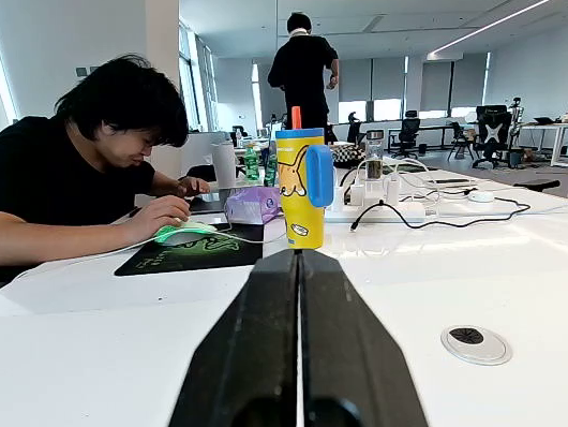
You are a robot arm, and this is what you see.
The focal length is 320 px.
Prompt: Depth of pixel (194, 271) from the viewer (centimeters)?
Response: roughly 51.6 centimeters

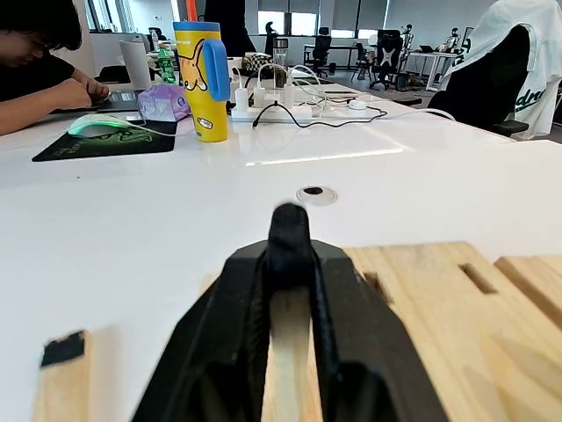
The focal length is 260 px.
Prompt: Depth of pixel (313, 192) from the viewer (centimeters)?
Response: roughly 31.2 centimeters

